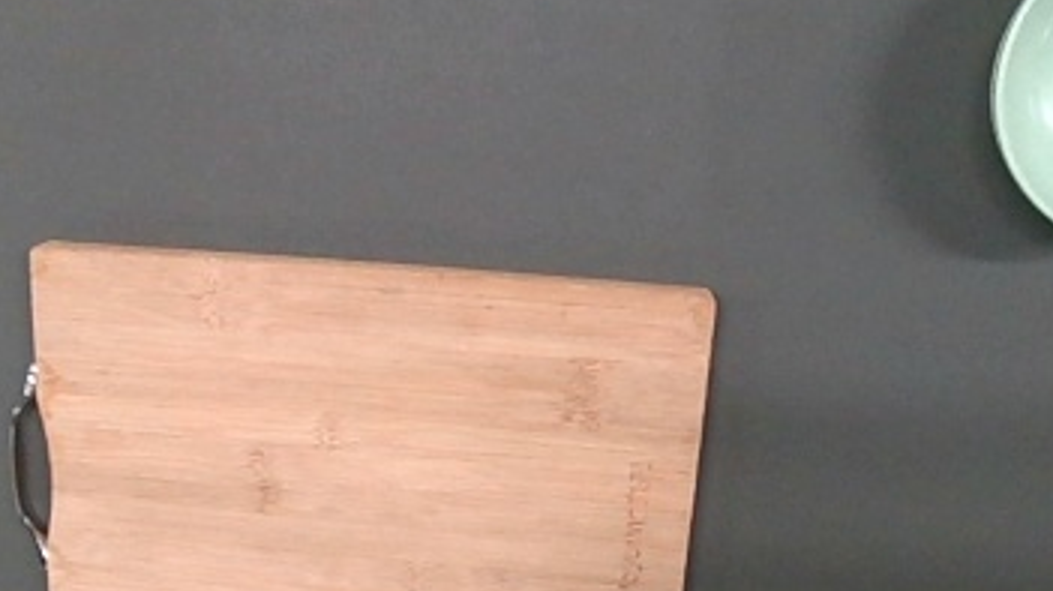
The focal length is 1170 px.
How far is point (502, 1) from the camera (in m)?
0.52
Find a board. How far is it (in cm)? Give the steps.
Pixel: (367, 490)
Edges: (50, 463), (692, 517)
Span in the image = √((692 - 50)² + (517 - 463)²) = 644 px
Real span ≈ 32.6 cm
Distance = focal length × real span / span in the image = 1170 × 32.6 / 644 = 59.2 cm
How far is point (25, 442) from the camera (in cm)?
60.3
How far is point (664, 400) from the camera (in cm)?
55.1
